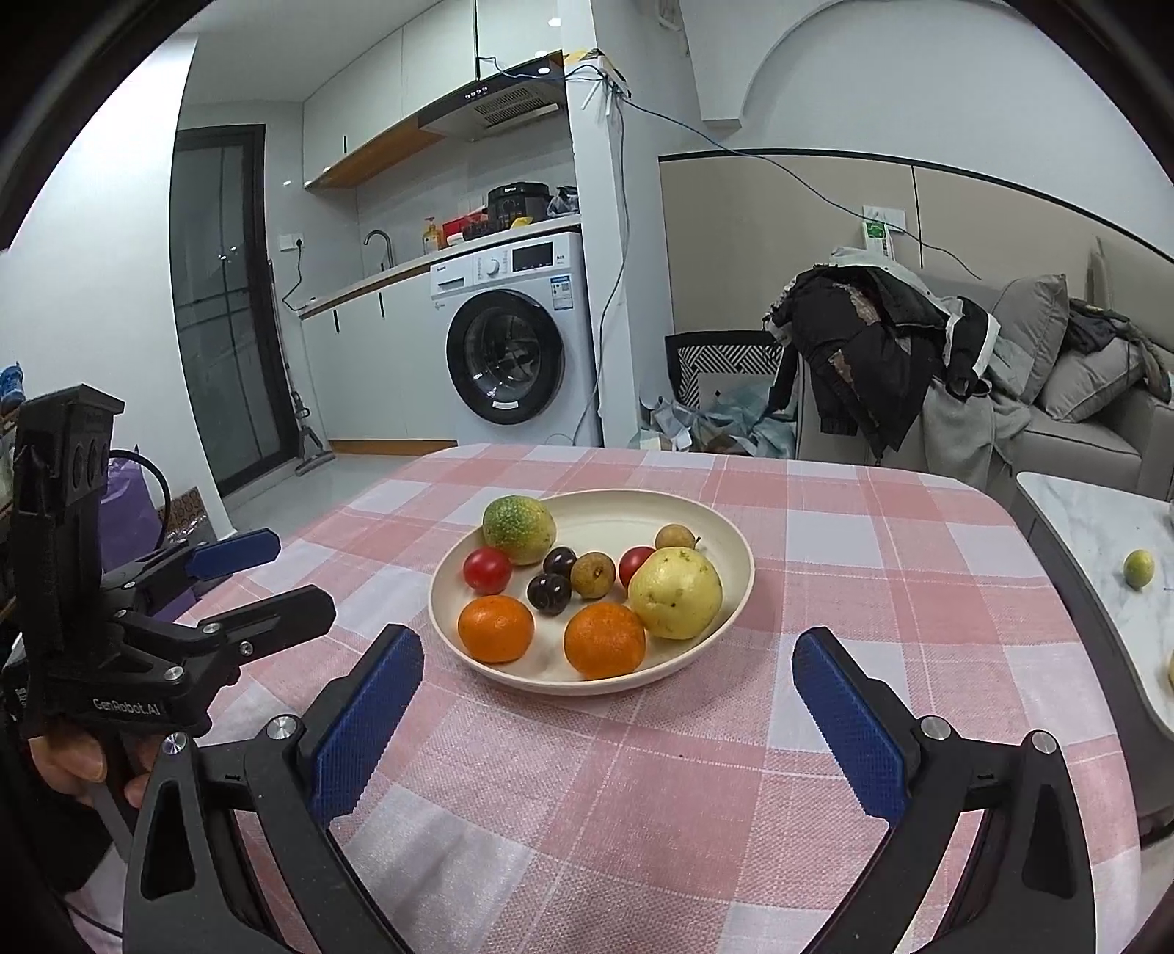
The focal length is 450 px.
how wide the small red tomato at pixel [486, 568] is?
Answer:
3.1 cm.
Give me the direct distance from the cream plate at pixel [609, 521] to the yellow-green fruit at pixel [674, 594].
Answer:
14.3 cm.
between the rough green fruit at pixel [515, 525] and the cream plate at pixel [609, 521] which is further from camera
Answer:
The cream plate.
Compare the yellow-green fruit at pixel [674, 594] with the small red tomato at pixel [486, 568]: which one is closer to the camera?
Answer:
The yellow-green fruit.
